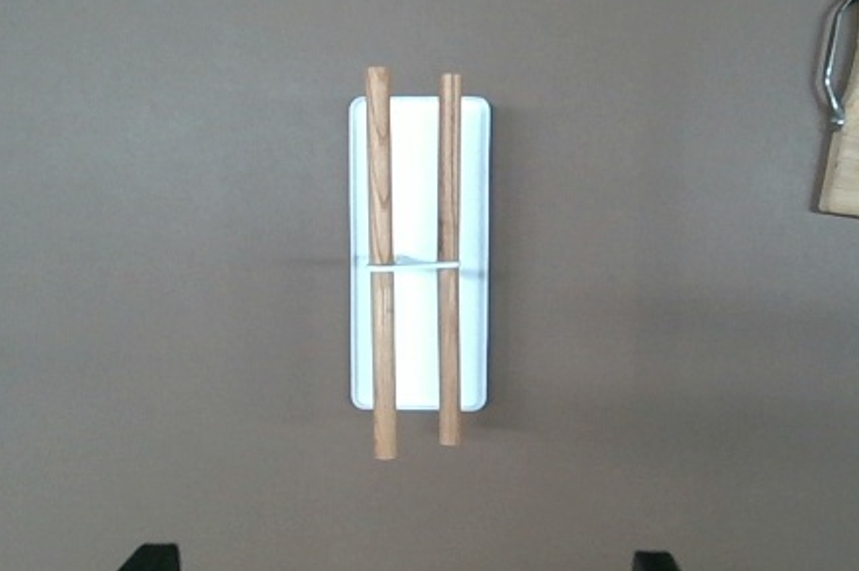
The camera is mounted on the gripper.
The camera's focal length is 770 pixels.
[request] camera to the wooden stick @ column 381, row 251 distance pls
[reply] In this image, the depth of the wooden stick @ column 381, row 251 is roughly 464mm.
